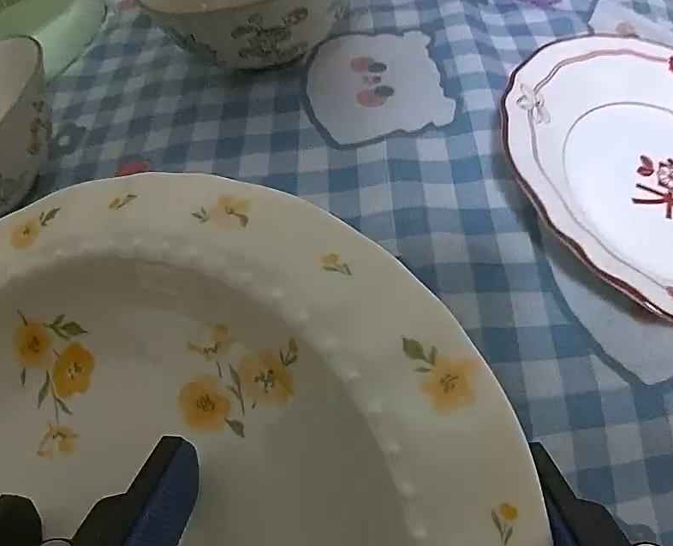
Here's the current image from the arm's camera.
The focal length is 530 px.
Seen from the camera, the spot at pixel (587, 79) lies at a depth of 23.8 cm.
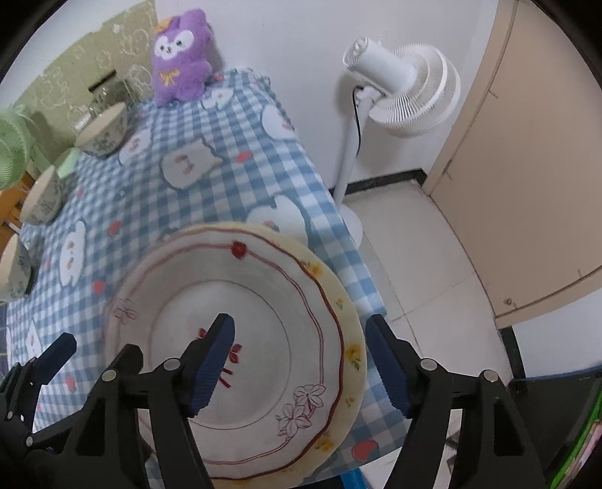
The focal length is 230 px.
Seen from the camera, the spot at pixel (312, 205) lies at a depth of 23.1 cm.
